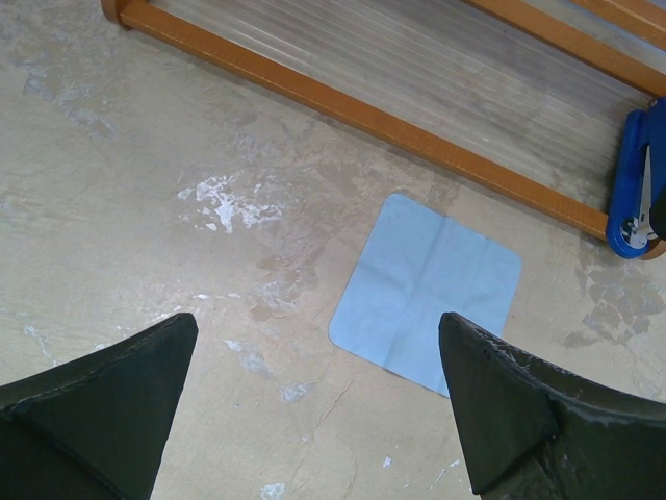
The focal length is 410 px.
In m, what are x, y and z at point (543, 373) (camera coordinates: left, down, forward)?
(-0.045, 0.026, 0.088)

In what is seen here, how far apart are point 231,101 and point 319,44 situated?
0.097 meters

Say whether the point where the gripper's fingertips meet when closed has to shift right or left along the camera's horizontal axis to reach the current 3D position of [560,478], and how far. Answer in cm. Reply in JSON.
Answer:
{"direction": "right", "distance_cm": 4.7}

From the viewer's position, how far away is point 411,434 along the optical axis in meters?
0.306

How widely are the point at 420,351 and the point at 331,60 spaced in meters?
0.258

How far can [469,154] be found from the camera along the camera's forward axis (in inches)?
13.26

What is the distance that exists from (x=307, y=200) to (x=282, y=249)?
45 mm

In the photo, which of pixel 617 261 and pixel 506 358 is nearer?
pixel 506 358

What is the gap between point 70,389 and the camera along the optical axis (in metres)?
0.078

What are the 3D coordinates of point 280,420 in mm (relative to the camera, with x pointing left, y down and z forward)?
(42, 120, 290)

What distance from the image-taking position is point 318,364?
11.92 inches

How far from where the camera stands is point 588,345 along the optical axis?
0.349 metres

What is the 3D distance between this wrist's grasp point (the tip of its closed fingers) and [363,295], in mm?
173

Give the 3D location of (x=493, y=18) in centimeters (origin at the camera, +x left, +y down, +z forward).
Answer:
(-15.3, -23.1, 39.4)

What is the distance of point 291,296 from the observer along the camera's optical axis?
308 mm

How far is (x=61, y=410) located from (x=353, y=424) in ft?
0.832

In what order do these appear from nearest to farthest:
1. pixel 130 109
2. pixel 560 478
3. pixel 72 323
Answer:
pixel 560 478, pixel 72 323, pixel 130 109

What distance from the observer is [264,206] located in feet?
1.039

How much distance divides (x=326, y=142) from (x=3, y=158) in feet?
0.775

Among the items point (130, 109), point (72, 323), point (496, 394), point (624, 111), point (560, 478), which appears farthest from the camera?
point (624, 111)

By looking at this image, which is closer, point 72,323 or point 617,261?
point 72,323

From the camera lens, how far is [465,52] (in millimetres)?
381

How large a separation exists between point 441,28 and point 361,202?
195mm

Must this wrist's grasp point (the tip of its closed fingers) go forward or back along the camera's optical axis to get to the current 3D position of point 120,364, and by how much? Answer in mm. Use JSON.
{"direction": "back", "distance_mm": 54}

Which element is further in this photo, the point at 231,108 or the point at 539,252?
the point at 539,252

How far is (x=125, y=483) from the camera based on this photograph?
0.318 feet

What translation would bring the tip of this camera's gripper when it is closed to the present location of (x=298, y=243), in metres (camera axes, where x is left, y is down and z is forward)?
(0.023, -0.033, 0.168)
